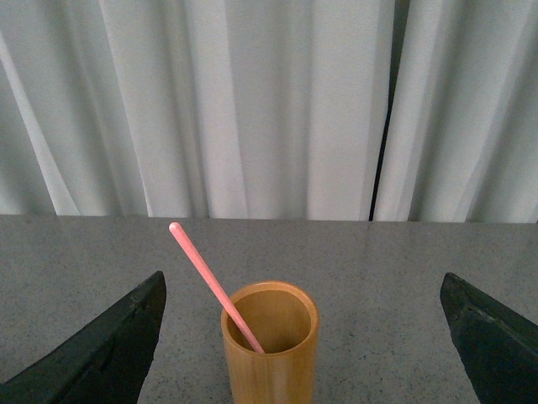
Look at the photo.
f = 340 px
(1) How far ahead, along the approach direction, is the holder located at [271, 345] from the gripper fingers?
A. 33 cm B. 15 cm
Solution: B. 15 cm
(2) Along the gripper's forward direction, how far do the fingertips have left to the chopstick?
A. 24 cm B. 6 cm C. 12 cm D. 46 cm
Solution: C. 12 cm
(3) Right or left: which way to slide the gripper toward the chopstick?
A. right B. left
Solution: B. left
(4) on the wrist cam picture how far up or down is the holder from where the fingers aim
A. 23 cm down B. 23 cm up
Solution: A. 23 cm down
(5) In the wrist image, what vertical offset does the chopstick have from the end effector's pointing axis?
A. 11 cm down B. 11 cm up
Solution: A. 11 cm down
